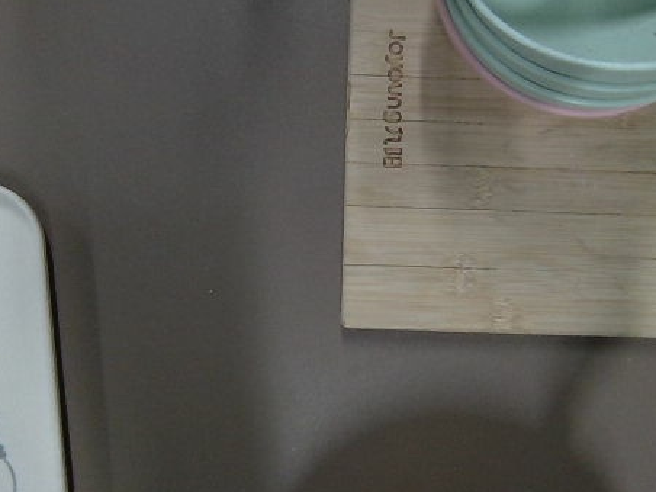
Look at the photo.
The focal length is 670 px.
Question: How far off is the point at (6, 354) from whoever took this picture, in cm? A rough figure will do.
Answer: Around 37 centimetres.

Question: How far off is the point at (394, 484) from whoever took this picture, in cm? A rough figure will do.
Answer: Around 37 centimetres.

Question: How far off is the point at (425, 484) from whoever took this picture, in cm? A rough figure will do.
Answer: Around 37 centimetres.

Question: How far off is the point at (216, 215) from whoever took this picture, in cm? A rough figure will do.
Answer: Around 36 centimetres.

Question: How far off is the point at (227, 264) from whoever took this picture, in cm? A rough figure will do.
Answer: Around 36 centimetres.

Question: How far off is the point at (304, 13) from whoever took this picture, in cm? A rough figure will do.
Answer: Around 36 centimetres.

